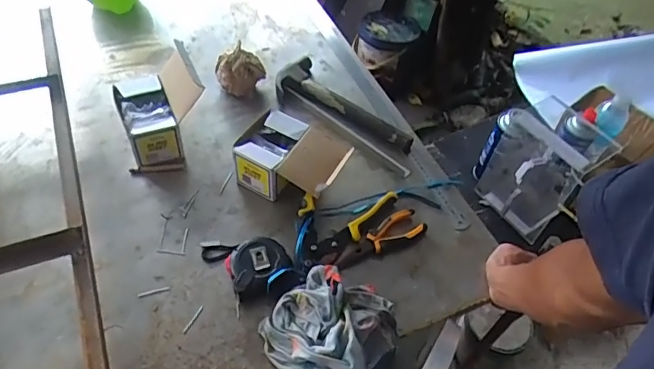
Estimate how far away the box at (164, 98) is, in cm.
82.0
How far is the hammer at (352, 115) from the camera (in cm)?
91.4
